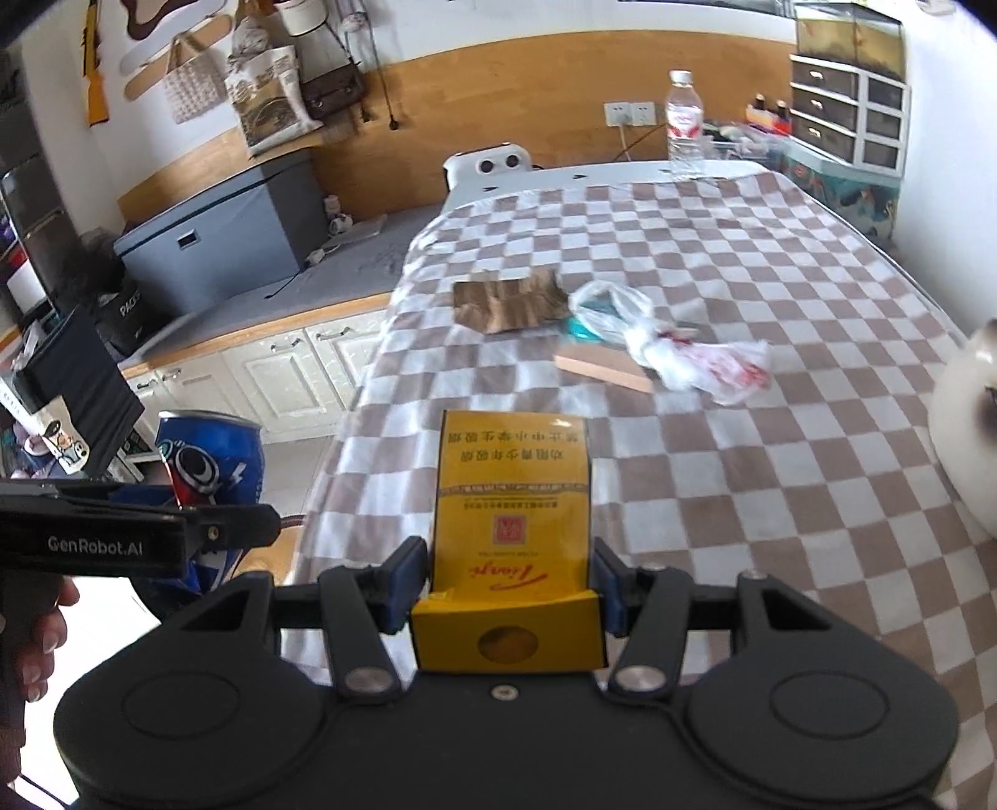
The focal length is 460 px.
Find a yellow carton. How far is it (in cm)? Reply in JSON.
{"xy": [510, 603], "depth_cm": 11.4}
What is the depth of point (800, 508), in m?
0.262
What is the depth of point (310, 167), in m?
1.285
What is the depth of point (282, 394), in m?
1.366
